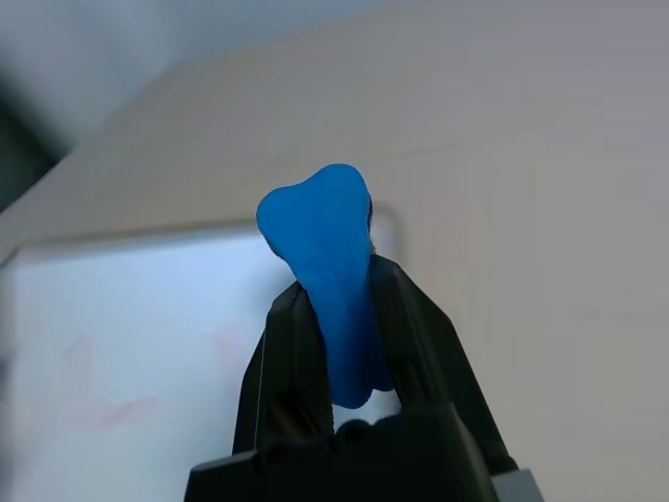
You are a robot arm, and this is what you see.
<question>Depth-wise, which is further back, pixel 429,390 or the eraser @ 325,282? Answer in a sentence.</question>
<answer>Out of pixel 429,390 and the eraser @ 325,282, the one further from the camera is the eraser @ 325,282.</answer>
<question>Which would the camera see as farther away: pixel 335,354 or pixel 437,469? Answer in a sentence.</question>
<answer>In terms of distance to the camera, between pixel 335,354 and pixel 437,469 the larger belongs to pixel 335,354.</answer>
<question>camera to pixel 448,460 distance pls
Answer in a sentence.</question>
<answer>In camera coordinates, pixel 448,460 has a depth of 6.0 cm.</answer>
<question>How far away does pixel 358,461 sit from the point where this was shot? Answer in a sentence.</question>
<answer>The range from the camera to pixel 358,461 is 6.5 cm.</answer>
